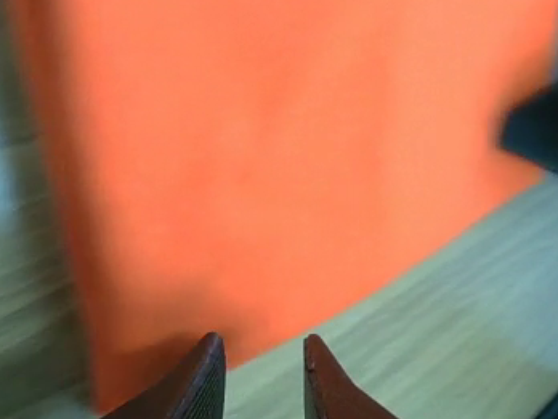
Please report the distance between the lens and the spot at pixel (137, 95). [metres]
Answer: 0.133 m.
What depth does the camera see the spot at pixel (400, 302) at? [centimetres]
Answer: 23.6 cm.
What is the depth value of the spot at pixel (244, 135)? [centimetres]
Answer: 15.6 cm.
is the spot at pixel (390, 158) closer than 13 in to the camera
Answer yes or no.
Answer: Yes.
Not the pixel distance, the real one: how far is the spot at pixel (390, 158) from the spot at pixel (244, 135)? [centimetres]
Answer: 6.2 cm.
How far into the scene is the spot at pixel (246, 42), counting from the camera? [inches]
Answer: 5.9 in.
